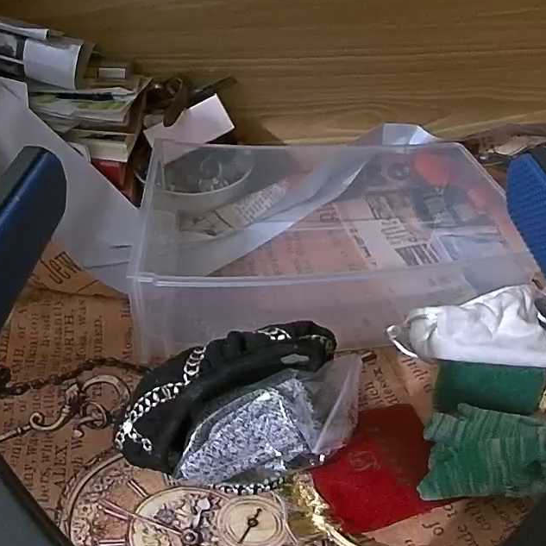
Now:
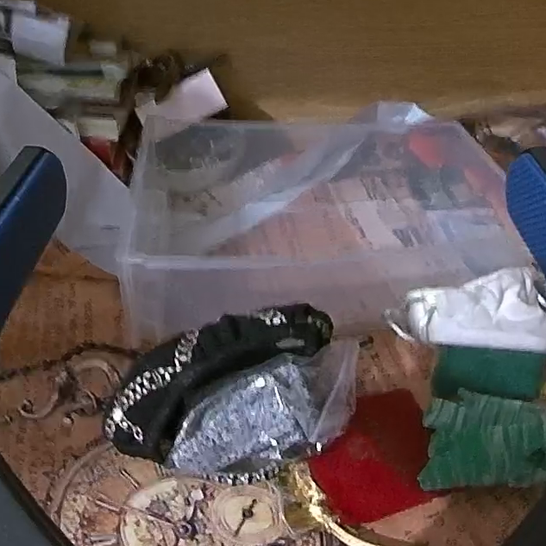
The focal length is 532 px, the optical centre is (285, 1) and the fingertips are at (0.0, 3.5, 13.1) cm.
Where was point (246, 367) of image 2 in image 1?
[252, 381]
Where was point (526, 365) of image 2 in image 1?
[525, 379]
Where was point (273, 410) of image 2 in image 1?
[278, 422]
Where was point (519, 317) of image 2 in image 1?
[519, 334]
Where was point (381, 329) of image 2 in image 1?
[384, 345]
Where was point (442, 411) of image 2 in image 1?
[442, 425]
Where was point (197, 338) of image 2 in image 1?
[205, 353]
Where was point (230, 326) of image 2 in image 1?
[237, 342]
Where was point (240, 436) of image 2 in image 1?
[245, 447]
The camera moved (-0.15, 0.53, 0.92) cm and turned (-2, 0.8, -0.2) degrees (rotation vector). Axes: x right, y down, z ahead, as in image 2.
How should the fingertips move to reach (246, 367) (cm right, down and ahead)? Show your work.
In image 1: (252, 381)
Lens distortion: too large to triangulate
Depth ≈ 19.4 cm
Right of the camera ≈ -1.7 cm
Down from the camera ≈ 16.2 cm
Offset = (right, down, depth) − fingertips = (-1.7, 16.2, 19.4) − (0.0, 3.5, 13.1) = (-1.7, 12.7, 6.3) cm
Would closing now pinch that exact spot? no
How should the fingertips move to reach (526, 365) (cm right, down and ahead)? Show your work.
In image 1: (525, 379)
Lens distortion: too large to triangulate
Depth ≈ 21.2 cm
Right of the camera ≈ 12.9 cm
Down from the camera ≈ 19.4 cm
Offset = (right, down, depth) − fingertips = (12.9, 19.4, 21.2) − (0.0, 3.5, 13.1) = (12.9, 15.9, 8.1) cm
Would closing now pinch that exact spot? no
